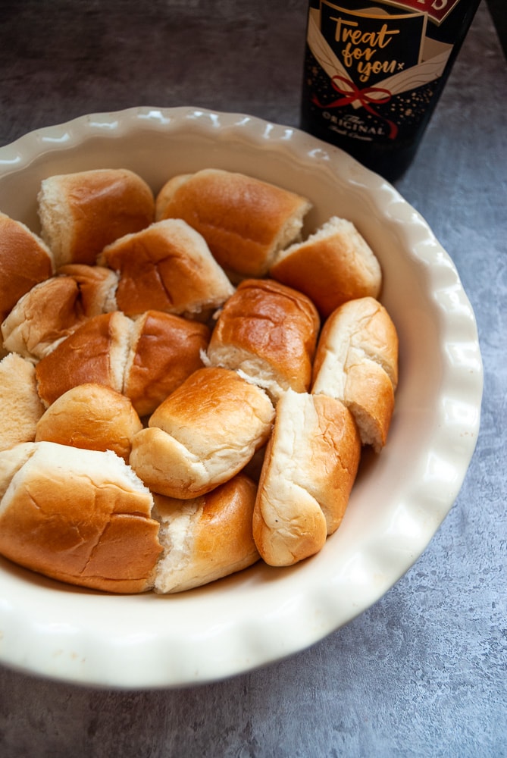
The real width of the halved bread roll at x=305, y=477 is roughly 4.3 cm.
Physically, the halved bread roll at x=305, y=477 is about 8.5 cm in length.
